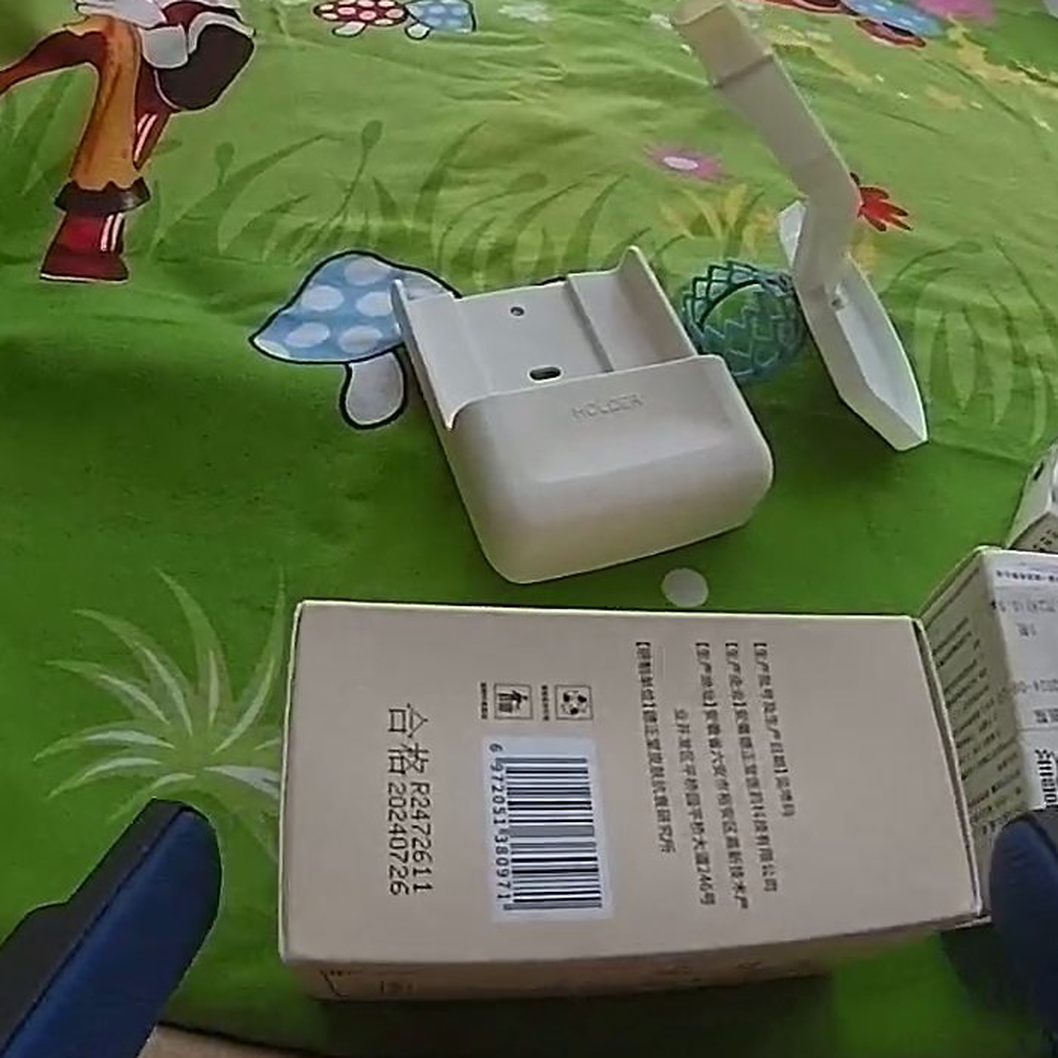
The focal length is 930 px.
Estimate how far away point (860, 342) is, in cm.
22.2
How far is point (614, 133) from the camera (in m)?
0.287
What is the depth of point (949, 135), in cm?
34.1
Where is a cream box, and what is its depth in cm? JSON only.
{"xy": [618, 795], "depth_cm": 11.5}
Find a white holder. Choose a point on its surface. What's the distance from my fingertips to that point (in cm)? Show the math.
Where the fingertips would meet: at (598, 781), depth ≈ 13.1 cm
White holder: at (603, 433), depth ≈ 18.5 cm
Forward = object depth - fingertip depth = 18.5 - 13.1 = 5.4 cm
Right of the fingertips ≈ 0.1 cm
Down from the fingertips ≈ -5.6 cm
Total distance = sqrt(forward^2 + right^2 + down^2) = sqrt(5.4^2 + 0.1^2 + (-5.6)^2) = 7.8 cm
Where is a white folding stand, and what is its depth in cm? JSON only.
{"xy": [830, 251], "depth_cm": 20.3}
